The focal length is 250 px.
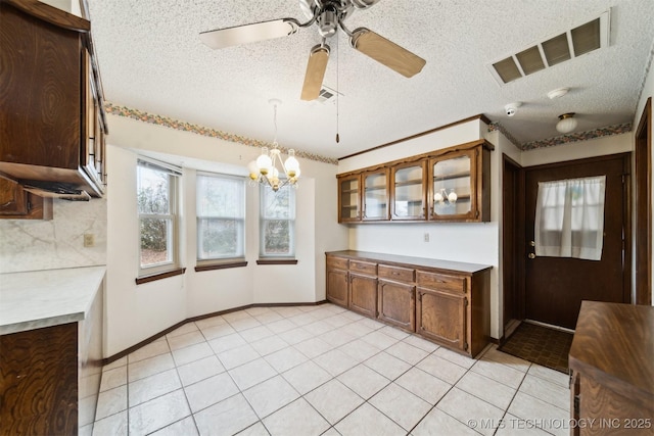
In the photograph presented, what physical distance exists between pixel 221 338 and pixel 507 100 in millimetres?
3830

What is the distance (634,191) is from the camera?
2.72 metres

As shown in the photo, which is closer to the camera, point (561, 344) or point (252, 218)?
point (561, 344)

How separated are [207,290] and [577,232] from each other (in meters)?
4.81

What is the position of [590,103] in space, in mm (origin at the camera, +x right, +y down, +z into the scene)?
(2440, -1061, 2350)

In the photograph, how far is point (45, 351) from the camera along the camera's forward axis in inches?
43.5

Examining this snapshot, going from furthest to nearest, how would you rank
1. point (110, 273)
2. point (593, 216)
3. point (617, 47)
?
point (593, 216), point (110, 273), point (617, 47)

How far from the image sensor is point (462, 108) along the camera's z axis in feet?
8.28

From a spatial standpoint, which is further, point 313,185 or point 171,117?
point 313,185

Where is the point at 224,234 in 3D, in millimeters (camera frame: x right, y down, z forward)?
(-1512, 241, 3730)

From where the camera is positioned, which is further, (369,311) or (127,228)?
(369,311)

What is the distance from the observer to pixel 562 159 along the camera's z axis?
3.22m

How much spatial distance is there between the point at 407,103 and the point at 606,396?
2.33 m

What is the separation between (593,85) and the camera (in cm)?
205

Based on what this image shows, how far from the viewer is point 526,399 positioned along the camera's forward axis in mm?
1917

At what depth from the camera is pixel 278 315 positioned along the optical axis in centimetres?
363

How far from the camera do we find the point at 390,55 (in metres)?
1.29

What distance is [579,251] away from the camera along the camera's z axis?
10.1ft

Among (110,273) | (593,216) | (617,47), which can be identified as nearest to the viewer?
(617,47)

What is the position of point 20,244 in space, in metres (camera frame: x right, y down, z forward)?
(-2.47, 0.21, 2.05)

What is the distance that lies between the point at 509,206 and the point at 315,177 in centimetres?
274

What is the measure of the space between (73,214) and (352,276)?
124 inches

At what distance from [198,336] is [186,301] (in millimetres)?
586
